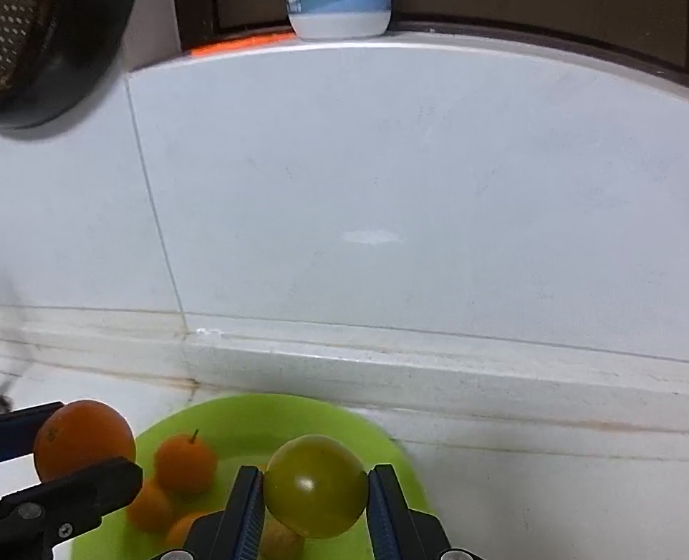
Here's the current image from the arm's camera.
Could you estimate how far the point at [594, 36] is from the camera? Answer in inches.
Roughly 8.9 in.
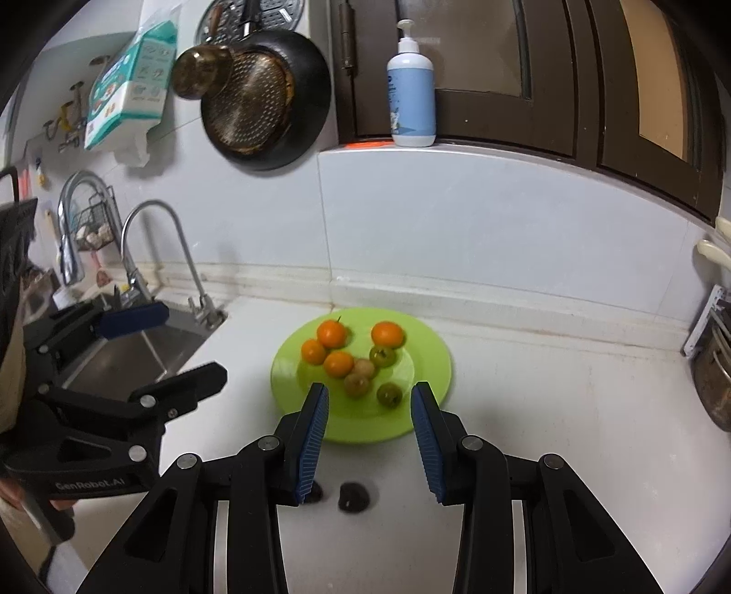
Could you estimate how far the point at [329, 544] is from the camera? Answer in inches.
Roughly 7.1 in.
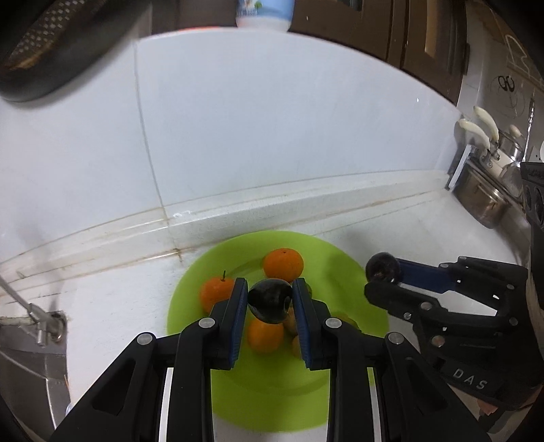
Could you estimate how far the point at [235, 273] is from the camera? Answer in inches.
Roughly 8.8 in.
